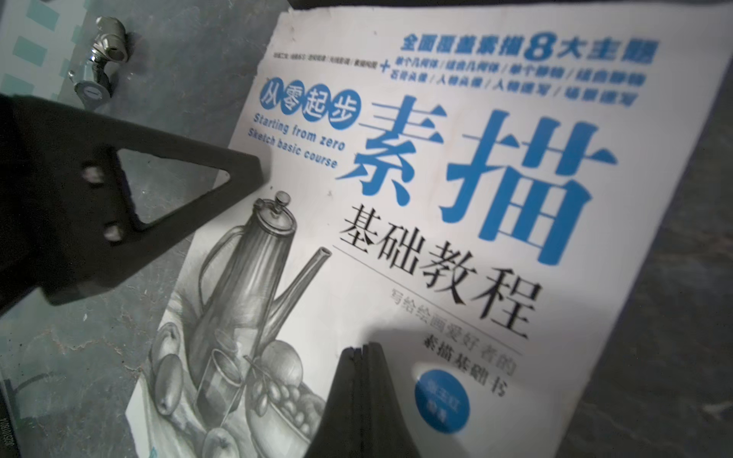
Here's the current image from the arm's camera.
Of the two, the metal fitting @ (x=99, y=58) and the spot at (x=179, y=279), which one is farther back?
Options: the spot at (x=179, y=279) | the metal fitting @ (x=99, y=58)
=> the metal fitting @ (x=99, y=58)
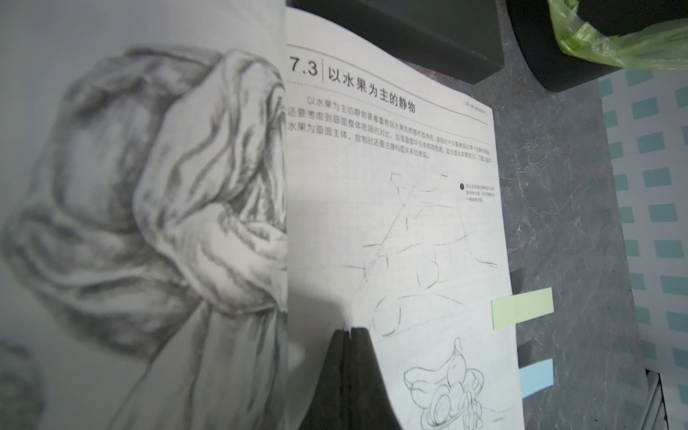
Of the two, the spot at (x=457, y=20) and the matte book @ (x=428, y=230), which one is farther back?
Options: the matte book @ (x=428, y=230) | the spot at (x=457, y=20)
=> the spot at (x=457, y=20)
